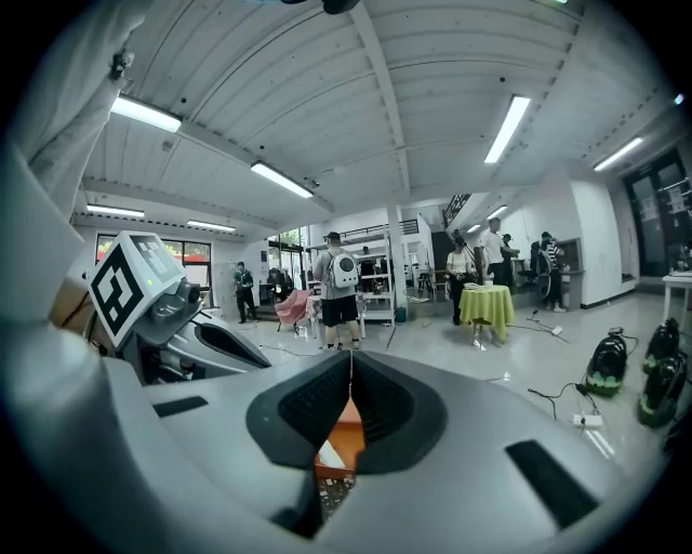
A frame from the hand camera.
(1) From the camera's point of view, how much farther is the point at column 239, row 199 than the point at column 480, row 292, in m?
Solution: 1.32 m.
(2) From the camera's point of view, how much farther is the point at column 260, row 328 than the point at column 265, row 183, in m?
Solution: 0.86 m.
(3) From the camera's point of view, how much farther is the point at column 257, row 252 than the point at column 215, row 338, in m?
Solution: 4.90 m.
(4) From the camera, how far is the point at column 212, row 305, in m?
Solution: 4.49 m.
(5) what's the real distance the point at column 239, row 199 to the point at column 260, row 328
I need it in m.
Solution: 2.98 m.
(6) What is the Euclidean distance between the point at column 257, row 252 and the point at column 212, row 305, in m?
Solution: 2.44 m.
